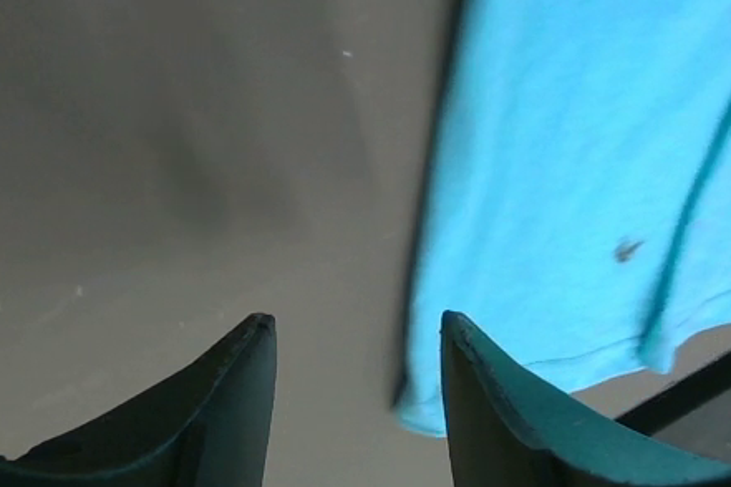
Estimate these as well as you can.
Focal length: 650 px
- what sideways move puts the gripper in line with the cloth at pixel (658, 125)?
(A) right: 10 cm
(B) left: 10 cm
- A
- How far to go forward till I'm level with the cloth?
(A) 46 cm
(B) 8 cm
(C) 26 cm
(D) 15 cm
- B
